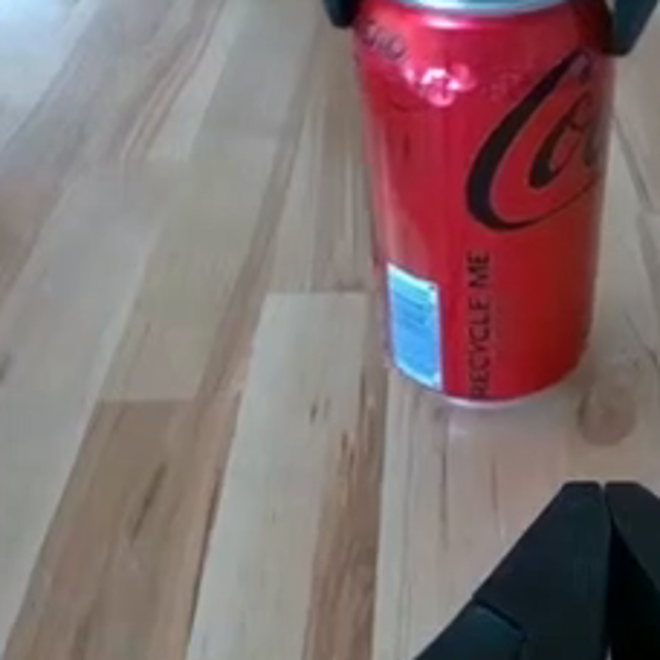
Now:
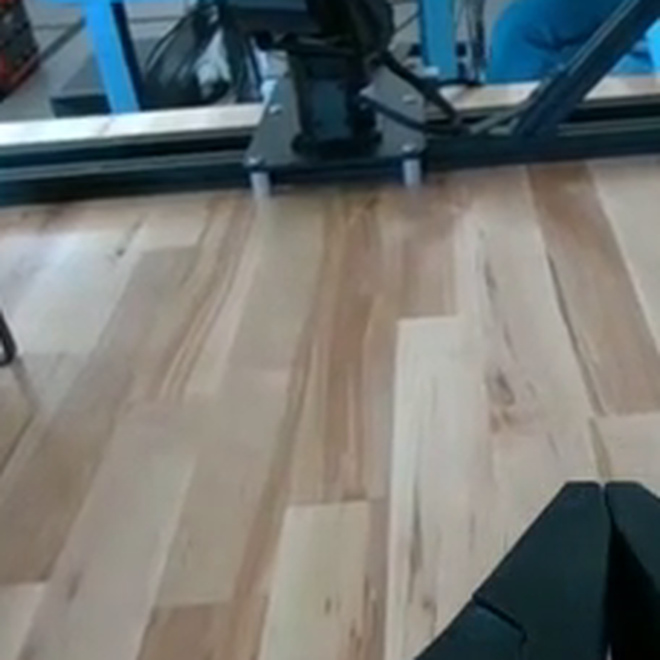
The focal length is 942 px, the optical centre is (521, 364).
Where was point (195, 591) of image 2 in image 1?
[151, 386]
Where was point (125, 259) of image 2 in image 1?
[84, 2]
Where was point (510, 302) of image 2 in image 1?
hidden
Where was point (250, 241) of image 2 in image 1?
out of view
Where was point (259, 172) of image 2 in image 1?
out of view
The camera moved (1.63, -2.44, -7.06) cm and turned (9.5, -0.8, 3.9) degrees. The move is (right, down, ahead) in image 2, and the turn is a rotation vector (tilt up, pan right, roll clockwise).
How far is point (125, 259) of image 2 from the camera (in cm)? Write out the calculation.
In image 1: (84, 2)
Lens distortion: small
Corrected for the turn = (84, 2) rotated by (-9.5, 0.8, -3.9) degrees = (102, 201)
Shift in y = 201 - 259 = -58 px
Pixels from centre = 201 - 364 = -163 px
Depth = (focal length × move down - pixels from centre × move ahead) / shift = (942 × (-2.44) - (-163) × (-7.06)) / (-58) = (-2298.48 - 1150.78) / (-58) = -3449.26 / (-58) = 59.5 cm
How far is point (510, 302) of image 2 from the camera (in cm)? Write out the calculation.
In image 1: hidden, so can't triangulate
Estimated depth ≈ 52.5 cm
